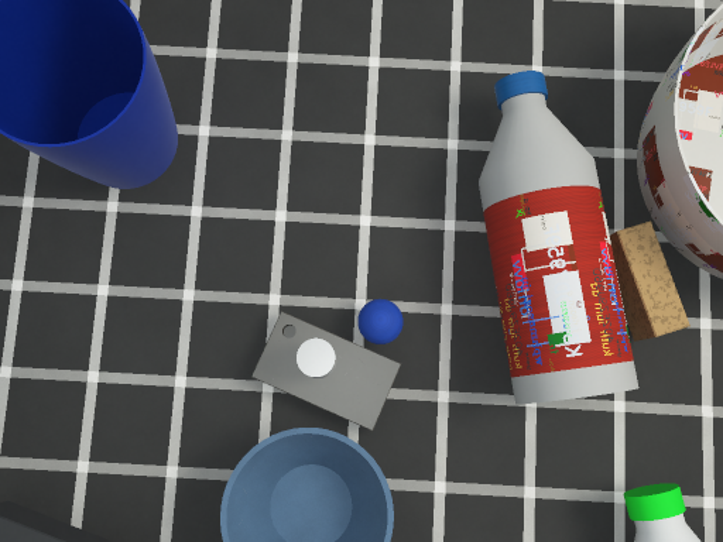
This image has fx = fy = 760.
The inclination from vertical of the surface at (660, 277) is 90 deg.
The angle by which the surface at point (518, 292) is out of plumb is 37 deg.
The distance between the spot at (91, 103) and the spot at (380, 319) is 23.2 cm.
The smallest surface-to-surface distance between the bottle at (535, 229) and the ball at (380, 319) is 5.7 cm.
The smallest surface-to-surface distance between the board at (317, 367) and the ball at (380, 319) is 0.4 cm.
